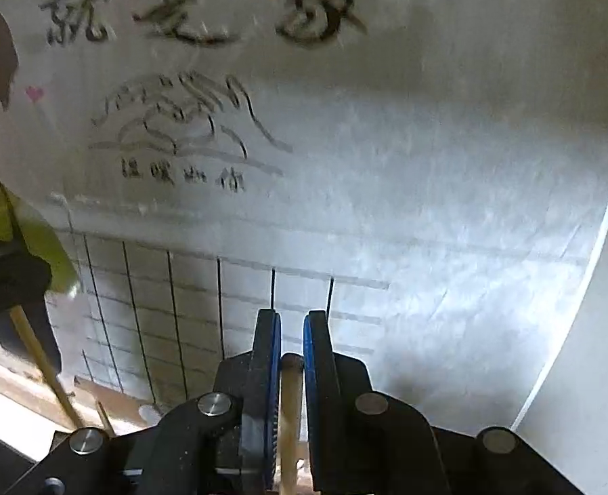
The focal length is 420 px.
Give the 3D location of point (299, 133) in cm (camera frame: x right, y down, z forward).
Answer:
(-0.2, -6.7, 24.2)

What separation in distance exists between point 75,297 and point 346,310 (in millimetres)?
252

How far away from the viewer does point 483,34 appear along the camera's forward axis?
0.639 feet

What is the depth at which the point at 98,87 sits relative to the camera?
25.0 cm

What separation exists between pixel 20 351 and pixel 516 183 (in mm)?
554

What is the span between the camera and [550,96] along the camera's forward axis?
202 mm

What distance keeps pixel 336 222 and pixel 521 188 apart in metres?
0.120

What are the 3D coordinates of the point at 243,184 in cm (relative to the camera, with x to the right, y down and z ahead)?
(-3.9, -4.0, 26.4)

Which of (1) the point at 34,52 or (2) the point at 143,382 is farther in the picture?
(2) the point at 143,382

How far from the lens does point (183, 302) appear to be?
32.2 cm

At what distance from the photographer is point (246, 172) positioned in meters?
0.260

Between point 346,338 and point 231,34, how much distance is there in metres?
0.224

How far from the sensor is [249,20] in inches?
8.47

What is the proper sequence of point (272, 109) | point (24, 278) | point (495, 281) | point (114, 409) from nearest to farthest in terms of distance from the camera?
point (24, 278) → point (272, 109) → point (495, 281) → point (114, 409)

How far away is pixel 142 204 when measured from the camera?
286mm

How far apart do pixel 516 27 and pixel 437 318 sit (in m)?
0.199

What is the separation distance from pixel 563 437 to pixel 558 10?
0.281 m

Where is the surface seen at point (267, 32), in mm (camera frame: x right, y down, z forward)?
(-21, -123, 217)

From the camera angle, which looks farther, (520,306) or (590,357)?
(520,306)

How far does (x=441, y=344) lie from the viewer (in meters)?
0.295

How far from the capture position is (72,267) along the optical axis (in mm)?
332

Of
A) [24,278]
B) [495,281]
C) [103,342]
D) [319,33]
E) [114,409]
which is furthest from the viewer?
[114,409]

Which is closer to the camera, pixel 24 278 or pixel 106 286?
pixel 24 278
